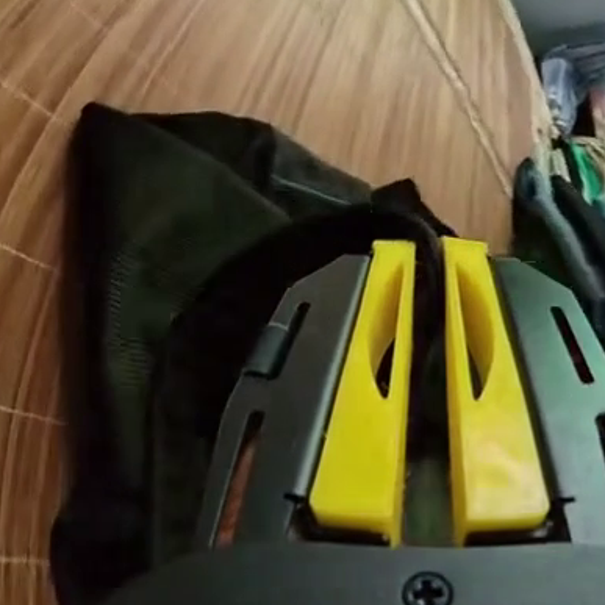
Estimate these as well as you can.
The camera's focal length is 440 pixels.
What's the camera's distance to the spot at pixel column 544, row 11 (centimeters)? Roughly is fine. 166 cm
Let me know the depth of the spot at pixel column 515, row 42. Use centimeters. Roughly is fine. 117 cm
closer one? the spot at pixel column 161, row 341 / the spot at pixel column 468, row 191 The spot at pixel column 161, row 341
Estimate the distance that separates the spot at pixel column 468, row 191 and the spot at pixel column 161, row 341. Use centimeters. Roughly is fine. 62 cm
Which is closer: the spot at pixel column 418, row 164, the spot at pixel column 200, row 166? The spot at pixel column 200, row 166
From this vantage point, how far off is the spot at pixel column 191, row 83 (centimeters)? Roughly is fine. 27 cm
